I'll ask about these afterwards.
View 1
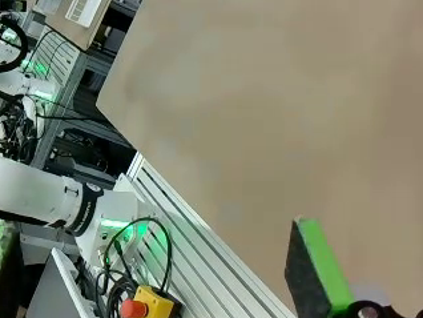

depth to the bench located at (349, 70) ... 56.9 centimeters
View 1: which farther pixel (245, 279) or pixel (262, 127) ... pixel (245, 279)
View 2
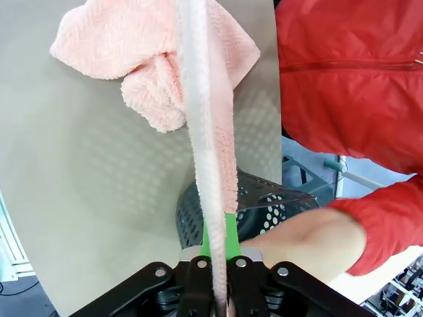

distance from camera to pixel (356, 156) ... 46.9 centimeters
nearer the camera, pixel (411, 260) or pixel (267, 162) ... pixel (267, 162)
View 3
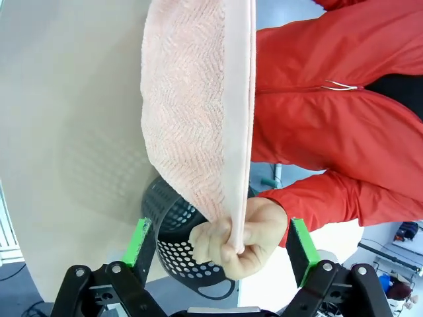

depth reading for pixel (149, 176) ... 58.5 centimeters
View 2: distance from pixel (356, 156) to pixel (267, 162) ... 19.4 centimeters
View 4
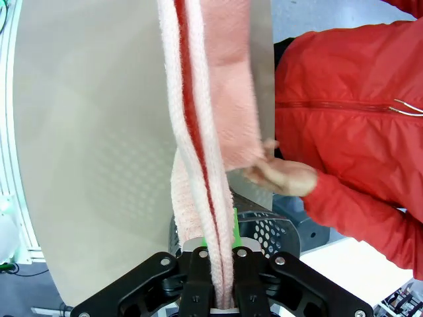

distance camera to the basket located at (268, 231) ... 49.9 centimeters
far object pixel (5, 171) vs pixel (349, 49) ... pixel (5, 171)
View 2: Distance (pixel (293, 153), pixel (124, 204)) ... 141.2 centimeters
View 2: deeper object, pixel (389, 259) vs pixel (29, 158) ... pixel (389, 259)
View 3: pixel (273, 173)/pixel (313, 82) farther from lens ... pixel (273, 173)
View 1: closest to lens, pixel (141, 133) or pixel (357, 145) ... pixel (357, 145)
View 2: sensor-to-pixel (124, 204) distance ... 48.5 centimeters
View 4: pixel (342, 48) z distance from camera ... 35.5 centimeters
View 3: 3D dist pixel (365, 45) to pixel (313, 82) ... 13.2 centimeters
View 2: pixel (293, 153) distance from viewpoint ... 169.7 centimeters
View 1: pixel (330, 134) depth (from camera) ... 56.6 centimeters
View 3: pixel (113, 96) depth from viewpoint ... 50.0 centimeters
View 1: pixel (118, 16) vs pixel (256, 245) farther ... pixel (118, 16)
